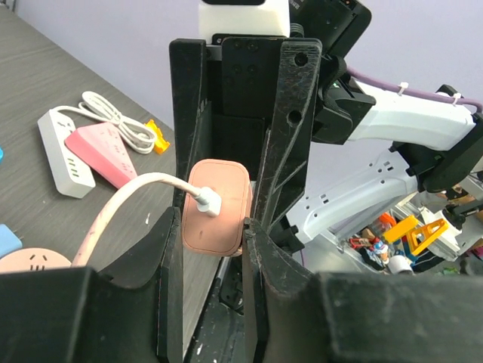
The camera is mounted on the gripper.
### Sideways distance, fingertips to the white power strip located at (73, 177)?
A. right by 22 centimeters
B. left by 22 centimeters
B. left by 22 centimeters

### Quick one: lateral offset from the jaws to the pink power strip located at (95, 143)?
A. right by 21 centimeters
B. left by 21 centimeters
B. left by 21 centimeters

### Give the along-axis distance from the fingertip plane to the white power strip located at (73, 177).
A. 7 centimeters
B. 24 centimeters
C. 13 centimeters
B. 24 centimeters

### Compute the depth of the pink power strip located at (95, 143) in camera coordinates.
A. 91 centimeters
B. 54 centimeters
B. 54 centimeters

